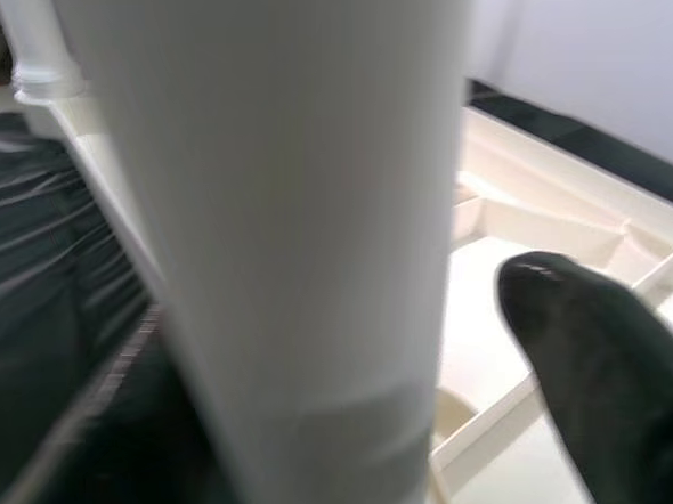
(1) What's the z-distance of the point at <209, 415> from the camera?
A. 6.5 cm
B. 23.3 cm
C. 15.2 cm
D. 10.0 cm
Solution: A
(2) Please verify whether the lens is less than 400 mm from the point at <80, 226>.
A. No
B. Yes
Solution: B
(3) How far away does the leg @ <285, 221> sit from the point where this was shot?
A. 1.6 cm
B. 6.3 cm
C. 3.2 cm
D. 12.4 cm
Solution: B
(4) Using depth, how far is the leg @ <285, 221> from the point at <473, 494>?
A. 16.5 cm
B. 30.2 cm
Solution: A
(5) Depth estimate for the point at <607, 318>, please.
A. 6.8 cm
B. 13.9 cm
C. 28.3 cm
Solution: A
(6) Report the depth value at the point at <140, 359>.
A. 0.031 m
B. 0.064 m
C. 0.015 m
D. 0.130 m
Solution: B
